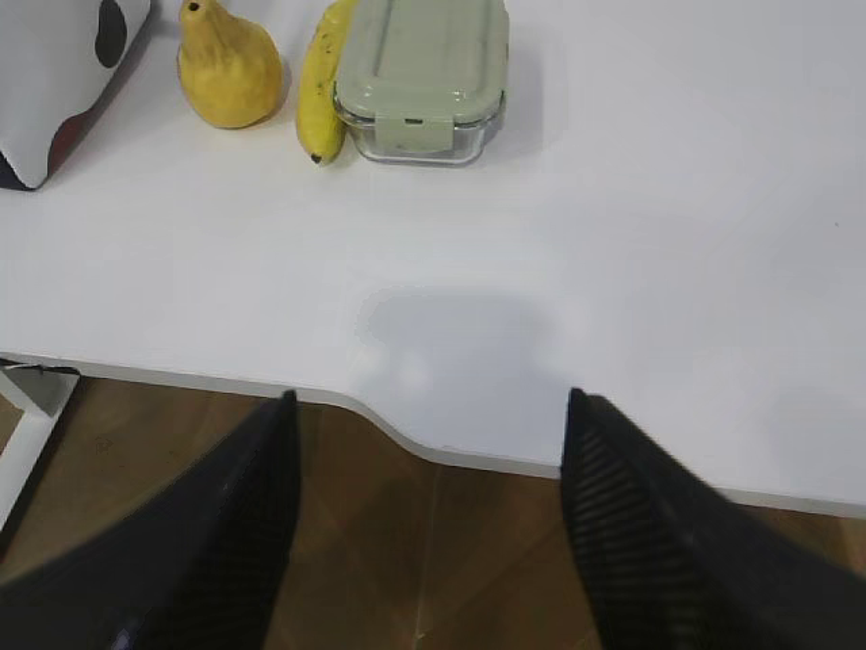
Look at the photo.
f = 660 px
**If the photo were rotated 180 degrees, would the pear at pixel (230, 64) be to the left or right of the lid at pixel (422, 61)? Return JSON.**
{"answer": "right"}

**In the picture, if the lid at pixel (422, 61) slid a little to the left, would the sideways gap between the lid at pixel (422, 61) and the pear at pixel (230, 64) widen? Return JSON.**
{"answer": "no"}

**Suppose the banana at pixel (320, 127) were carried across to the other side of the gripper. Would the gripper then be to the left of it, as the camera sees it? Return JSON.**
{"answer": "yes"}

